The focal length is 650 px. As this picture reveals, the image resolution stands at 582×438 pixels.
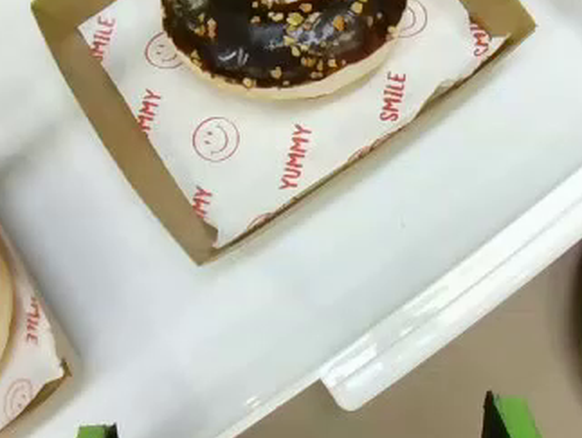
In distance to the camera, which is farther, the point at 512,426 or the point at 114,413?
the point at 114,413

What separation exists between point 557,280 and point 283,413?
0.112 meters

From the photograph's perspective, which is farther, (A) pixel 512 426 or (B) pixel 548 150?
(B) pixel 548 150

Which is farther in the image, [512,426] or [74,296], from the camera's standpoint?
[74,296]

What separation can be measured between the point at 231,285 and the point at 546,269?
0.383 ft

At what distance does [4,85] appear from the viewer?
0.270 metres

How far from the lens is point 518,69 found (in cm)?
23.4

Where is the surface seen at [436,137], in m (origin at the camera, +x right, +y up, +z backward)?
(0.054, 0.030, -0.236)

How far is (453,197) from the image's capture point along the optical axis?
0.232 meters

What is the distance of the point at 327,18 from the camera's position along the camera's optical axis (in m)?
0.212

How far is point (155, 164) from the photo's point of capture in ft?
0.797

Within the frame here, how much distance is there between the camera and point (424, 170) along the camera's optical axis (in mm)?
235

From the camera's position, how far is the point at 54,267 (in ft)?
0.828

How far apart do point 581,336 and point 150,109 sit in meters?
0.187

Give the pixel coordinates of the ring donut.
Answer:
(213,2)

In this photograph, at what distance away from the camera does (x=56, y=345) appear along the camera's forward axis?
22.0cm

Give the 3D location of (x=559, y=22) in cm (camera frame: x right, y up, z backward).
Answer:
(10.5, 7.6, -23.3)
